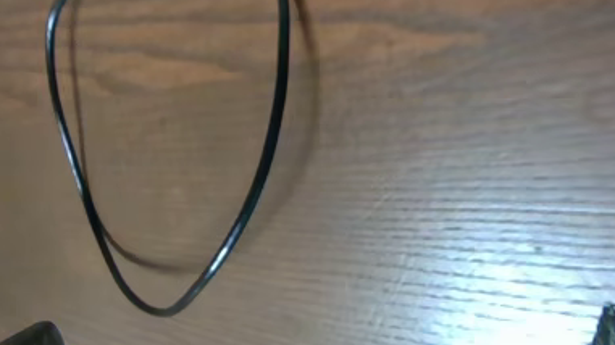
Give me the depth of the spot at x=184, y=218.
Answer:
The spot at x=184, y=218 sits about 27.2 cm away.
Along the viewing direction, how far away is the spot at x=230, y=124?
Answer:
Around 24.0 cm.
For this image, determine the depth of the spot at x=167, y=68.
Answer:
I'd say 25.5 cm.
what is distance of the spot at x=527, y=24 to the camera
Answer:
Somewhere near 16.2 cm.
Which is closer to the camera if you compare the spot at x=428, y=318 and the spot at x=281, y=318?
Answer:
The spot at x=428, y=318 is nearer the lens.
How far away does the spot at x=418, y=199 sit from the point where this was shot?
Answer:
That's 19.5 cm.
